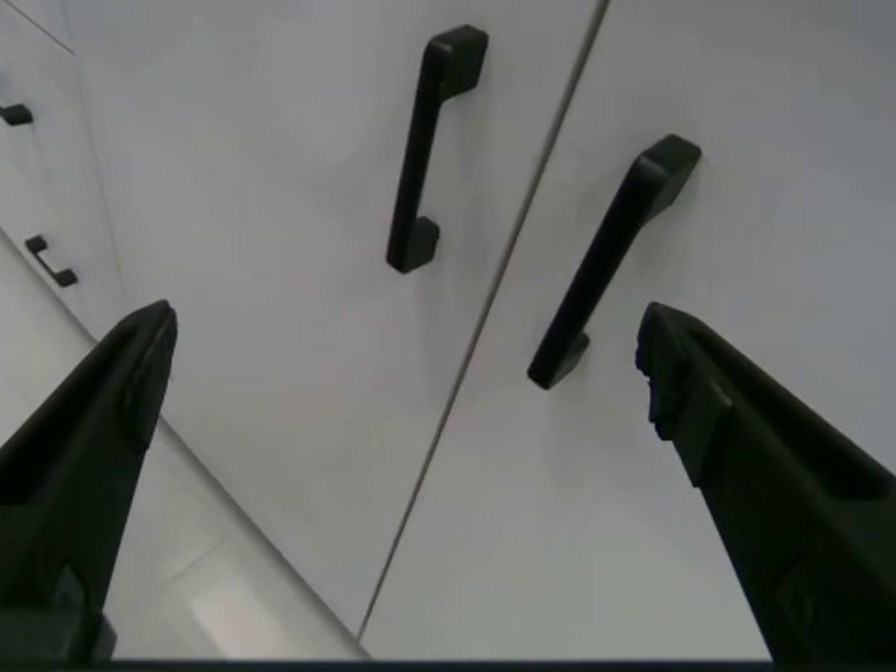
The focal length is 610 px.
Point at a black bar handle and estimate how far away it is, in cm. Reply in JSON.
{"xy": [659, 170], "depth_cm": 16.3}
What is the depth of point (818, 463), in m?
0.082
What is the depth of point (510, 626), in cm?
36.9
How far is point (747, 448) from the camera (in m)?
0.086
